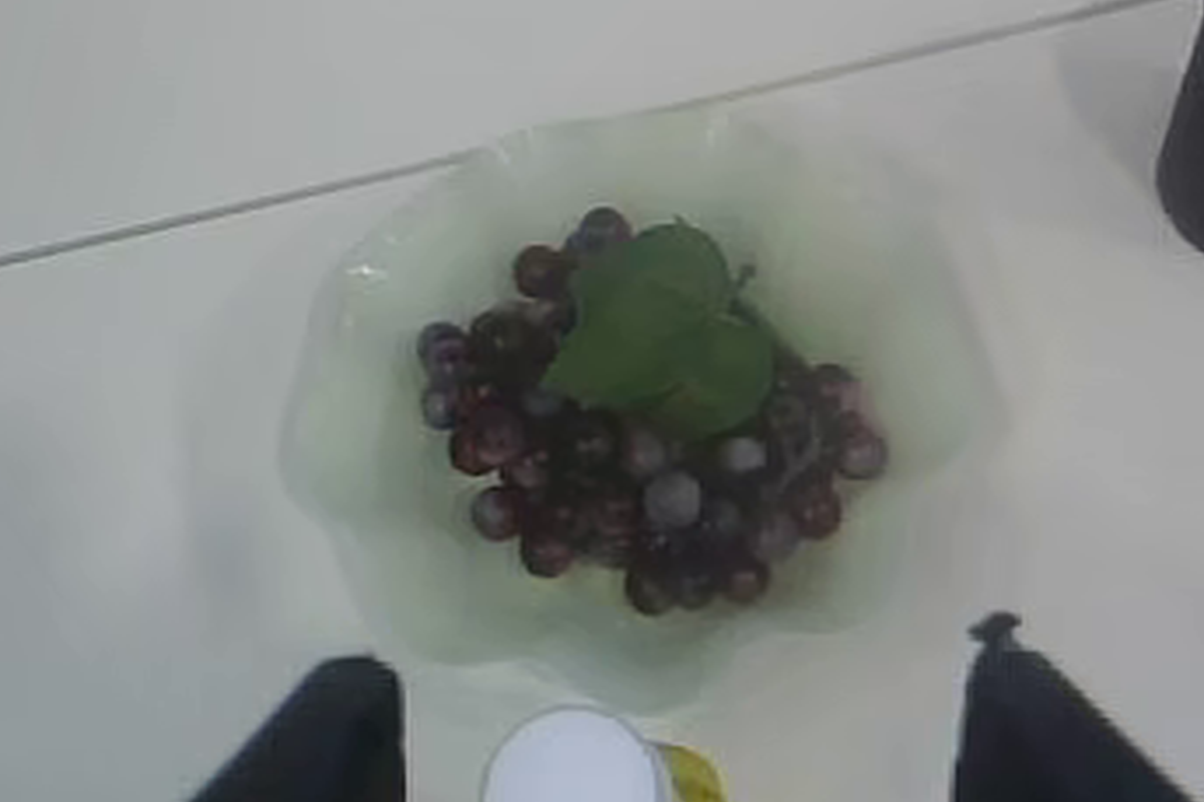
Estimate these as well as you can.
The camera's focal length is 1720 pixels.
Q: Wider than 100 mm? I mean the grape-filled pale green plate seen at <834, 232>. Yes or no?
A: yes
Q: Estimate the camera's range to the grape-filled pale green plate seen at <834, 232>. Report lengths in mm.
A: 605 mm
